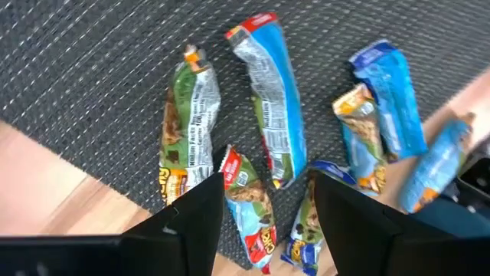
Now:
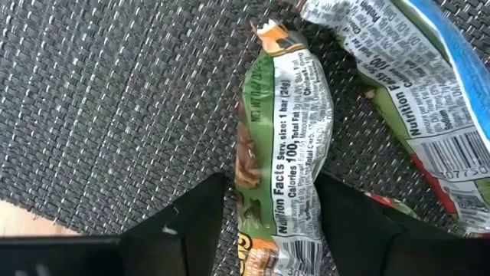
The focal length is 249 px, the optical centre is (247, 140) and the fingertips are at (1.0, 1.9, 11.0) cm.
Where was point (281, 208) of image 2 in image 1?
[193, 151]
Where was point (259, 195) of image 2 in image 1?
[178, 146]
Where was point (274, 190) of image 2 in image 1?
[190, 142]
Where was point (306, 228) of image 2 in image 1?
[205, 160]
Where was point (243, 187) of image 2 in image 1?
[166, 143]
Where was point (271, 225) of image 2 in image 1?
[184, 162]
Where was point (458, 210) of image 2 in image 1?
[273, 167]
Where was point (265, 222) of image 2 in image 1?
[180, 161]
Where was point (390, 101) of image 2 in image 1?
[261, 106]
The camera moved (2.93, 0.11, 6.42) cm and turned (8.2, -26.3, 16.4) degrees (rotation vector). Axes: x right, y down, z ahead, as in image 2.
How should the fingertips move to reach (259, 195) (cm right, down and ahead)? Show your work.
Match in image 1: (178, 146)
Lens distortion: small
Without the rotation = (178, 146) rotated by (-8.2, 26.3, -16.4) degrees = (303, 185)
Disparity in x = 303 - 259 = 44 px
Pixels from centre = 303 - 247 = 56 px
Depth = (focal length * move right - pixels from centre * move ahead) / disparity = (249 * 2.93 - 56 * 6.42) / 44 = (729.57 - 359.52) / 44 = 370.05 / 44 = 8.4 cm
Right of the camera = (x - centre x) * depth / focal length = (259 - 247) * 8.4 / 249 = 0.4 cm
Down from the camera = (y - centre y) * depth / focal length = (195 - 140) * 8.4 / 249 = 1.9 cm
From the fingertips = (right, down, depth) - fingertips = (0.4, 1.9, 8.4) - (1.0, 1.9, 11.0) = (-0.6, 0.0, -2.6) cm
Would closing now pinch that exact spot? yes
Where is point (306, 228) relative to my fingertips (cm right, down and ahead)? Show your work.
Match in image 1: (205, 160)
Lens distortion: small
Without the rotation = (205, 160) rotated by (-8.2, 26.3, -16.4) degrees = (334, 193)
Disparity in y = 193 - 228 = -35 px
Pixels from centre = 193 - 140 = 53 px
Depth = (focal length * move down - pixels from centre * move ahead) / disparity = (249 * 0.11 - 53 * 6.42) / (-35) = (27.39 - 340.26) / (-35) = -312.87 / (-35) = 8.9 cm
Right of the camera = (x - centre x) * depth / focal length = (306 - 247) * 8.9 / 249 = 2.1 cm
Down from the camera = (y - centre y) * depth / focal length = (228 - 140) * 8.9 / 249 = 3.1 cm
From the fingertips = (right, down, depth) - fingertips = (2.1, 3.1, 8.9) - (1.0, 1.9, 11.0) = (1.1, 1.2, -2.1) cm
Would closing now pinch that exact spot? yes
